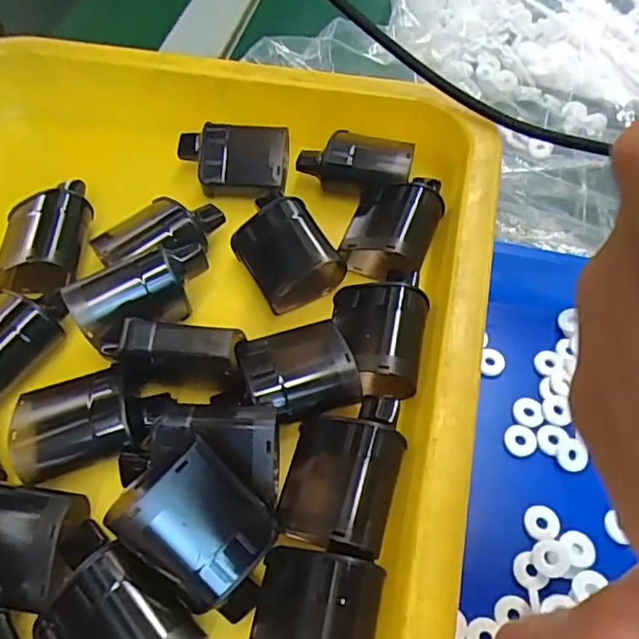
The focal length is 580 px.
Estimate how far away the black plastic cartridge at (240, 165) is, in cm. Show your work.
Edge pixels: (177, 154), (288, 162)
Actual size: about 5.6 cm
Apparent size = sqrt((288 - 177)^2 + (162 - 154)^2) = 111 px
Distance = focal length * actual size / apparent size = 580 * 5.6 / 111 = 29.3 cm
